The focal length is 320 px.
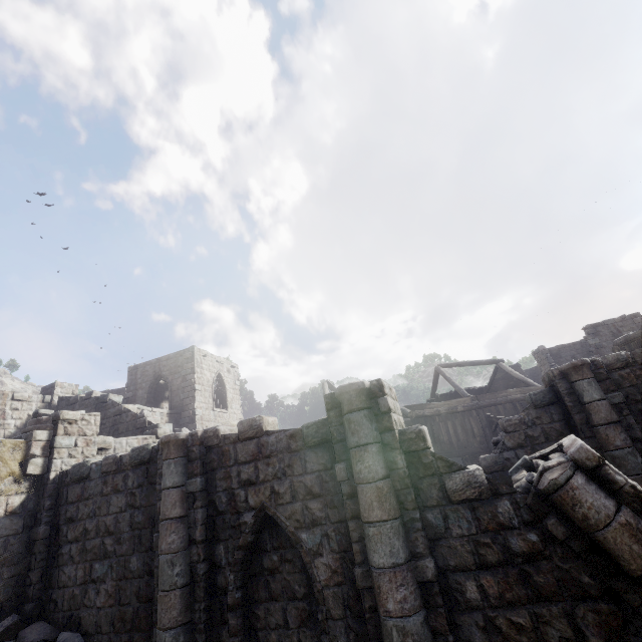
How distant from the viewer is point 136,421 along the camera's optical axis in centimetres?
1551

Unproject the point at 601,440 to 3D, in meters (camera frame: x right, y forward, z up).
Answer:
(7.50, 8.59, -3.21)

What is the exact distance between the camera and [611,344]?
2492cm

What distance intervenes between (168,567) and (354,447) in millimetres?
4650

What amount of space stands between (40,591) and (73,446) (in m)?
3.53

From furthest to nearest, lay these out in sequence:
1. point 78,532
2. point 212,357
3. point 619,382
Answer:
point 212,357 > point 619,382 > point 78,532

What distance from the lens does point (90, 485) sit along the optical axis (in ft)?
29.0

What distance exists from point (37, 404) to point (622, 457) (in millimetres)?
25326

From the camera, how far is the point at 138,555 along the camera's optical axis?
7.56 m

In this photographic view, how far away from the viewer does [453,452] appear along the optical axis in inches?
755

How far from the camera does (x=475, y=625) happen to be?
493 cm

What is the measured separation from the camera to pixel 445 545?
5.39 metres

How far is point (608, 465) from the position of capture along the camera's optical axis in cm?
475

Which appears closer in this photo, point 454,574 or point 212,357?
point 454,574

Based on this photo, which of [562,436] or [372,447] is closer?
[372,447]

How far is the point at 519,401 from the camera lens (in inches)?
795

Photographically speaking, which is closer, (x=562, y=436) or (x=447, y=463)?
(x=447, y=463)

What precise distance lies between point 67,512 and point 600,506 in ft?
39.4

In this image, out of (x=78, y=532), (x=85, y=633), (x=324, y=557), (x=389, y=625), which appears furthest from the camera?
(x=78, y=532)

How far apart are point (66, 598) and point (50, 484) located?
290 centimetres

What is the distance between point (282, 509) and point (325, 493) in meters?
1.02

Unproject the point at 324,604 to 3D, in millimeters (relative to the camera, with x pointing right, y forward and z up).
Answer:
(63, 5754, -5080)

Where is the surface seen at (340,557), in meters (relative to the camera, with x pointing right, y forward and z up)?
(0.36, 5.93, -4.36)
